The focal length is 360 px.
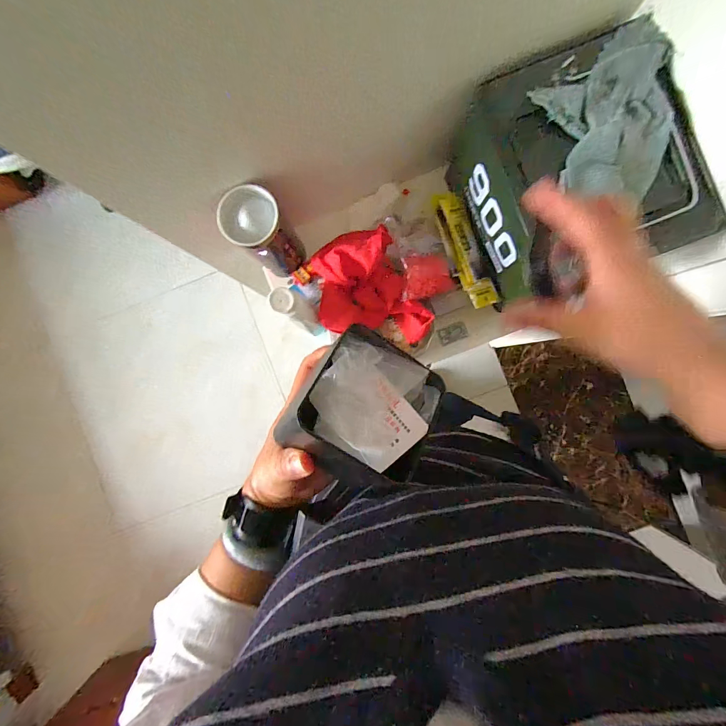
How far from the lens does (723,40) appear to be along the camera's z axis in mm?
341

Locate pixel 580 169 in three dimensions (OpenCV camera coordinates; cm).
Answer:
(22.0, -19.6, 36.3)

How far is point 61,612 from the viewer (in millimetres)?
1426

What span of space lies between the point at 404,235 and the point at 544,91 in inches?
7.92

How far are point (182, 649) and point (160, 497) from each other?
5.358ft

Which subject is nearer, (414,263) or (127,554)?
(414,263)

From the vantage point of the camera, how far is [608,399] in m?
0.275

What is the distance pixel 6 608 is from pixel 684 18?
221.9 centimetres

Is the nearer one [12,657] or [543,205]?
[543,205]

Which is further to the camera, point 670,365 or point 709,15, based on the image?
point 709,15

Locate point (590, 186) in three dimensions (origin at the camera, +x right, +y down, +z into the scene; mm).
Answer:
(229, -178, 362)

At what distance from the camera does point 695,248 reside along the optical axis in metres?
0.397

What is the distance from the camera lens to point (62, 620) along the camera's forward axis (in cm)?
143.5

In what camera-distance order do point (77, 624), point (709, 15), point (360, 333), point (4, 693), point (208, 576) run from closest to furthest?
point (360, 333), point (208, 576), point (709, 15), point (4, 693), point (77, 624)

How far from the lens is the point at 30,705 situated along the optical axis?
4.252 ft

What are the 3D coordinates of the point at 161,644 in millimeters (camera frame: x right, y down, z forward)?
(-167, 234, 298)

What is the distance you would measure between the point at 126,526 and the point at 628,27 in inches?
83.40

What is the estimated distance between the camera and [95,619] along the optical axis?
5.050ft

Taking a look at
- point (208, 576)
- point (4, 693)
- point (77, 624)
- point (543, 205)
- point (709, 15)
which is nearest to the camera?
point (543, 205)

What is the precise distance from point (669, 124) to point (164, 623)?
2.155 feet

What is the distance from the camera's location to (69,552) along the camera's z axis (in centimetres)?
150.2

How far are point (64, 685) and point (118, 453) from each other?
3.062 ft

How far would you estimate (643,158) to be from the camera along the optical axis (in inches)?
14.20
